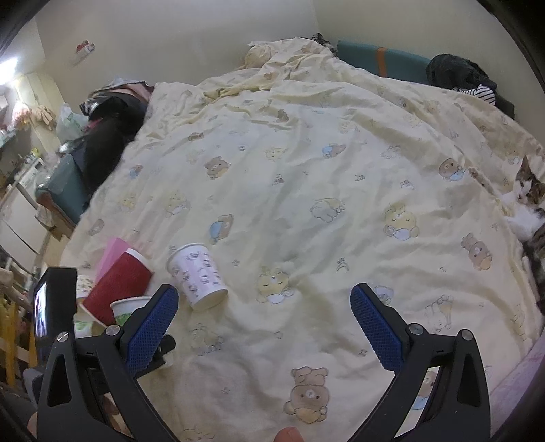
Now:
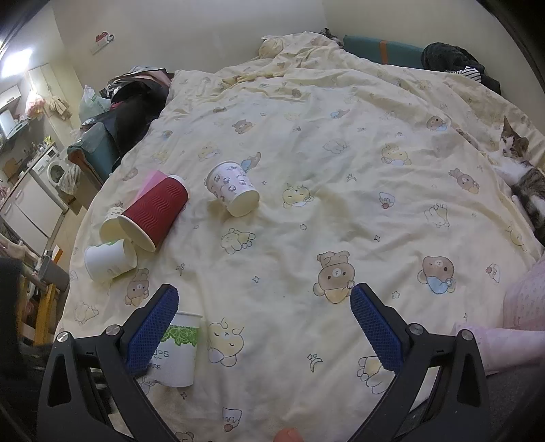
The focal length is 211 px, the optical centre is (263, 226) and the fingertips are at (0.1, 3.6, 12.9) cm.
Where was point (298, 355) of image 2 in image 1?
out of view
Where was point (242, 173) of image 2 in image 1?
[205, 262]
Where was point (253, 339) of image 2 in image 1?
out of view
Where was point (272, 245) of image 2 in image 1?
[242, 356]
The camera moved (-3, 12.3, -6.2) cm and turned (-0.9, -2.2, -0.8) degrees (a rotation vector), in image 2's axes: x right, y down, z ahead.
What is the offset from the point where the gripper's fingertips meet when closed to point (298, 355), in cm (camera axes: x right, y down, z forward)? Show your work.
In image 1: out of view, so can't triangulate
Estimated depth ≈ 17.9 cm
Right of the camera ≈ 3.5 cm
Down from the camera ≈ 13.0 cm
Offset = (right, down, depth) - fingertips = (3.5, 13.0, 17.9) - (0.1, 3.6, 12.9) = (3.4, 9.4, 5.0) cm
Between the fingers? no
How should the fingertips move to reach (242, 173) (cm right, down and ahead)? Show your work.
In image 1: (205, 262)
Lens distortion: small
Corrected for the turn = (205, 262) rotated by (0.9, 2.2, 0.8) degrees = (213, 258)
Parallax in y = 258 - 173 = 85 px
Pixels from centre = 258 - 226 = 32 px
Depth = (focal length × move down - pixels from centre × move ahead) / parallax = (211 × 12.3 - 32 × (-6.2)) / 85 = (2595.3 - (-198.4)) / 85 = 2793.7 / 85 = 32.9 cm
Right of the camera ≈ -3.5 cm
Down from the camera ≈ -8.5 cm
Offset = (right, down, depth) - fingertips = (-3.5, -8.5, 32.9) - (0.1, 3.6, 12.9) = (-3.6, -12.1, 20.0) cm
Between the fingers? no
